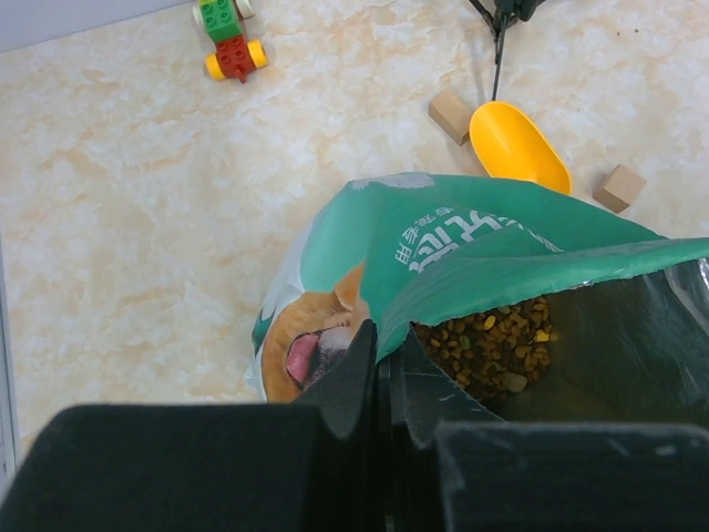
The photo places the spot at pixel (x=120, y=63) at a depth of fifty-six centimetres.
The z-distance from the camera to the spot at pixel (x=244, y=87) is fifty-three centimetres.
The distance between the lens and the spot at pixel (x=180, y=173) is fifty-three centimetres.
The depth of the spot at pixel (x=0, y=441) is fifty-three centimetres.
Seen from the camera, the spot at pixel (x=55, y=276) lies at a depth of fifty-three centimetres.
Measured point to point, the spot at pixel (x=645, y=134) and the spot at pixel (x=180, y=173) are forty-nine centimetres apart.
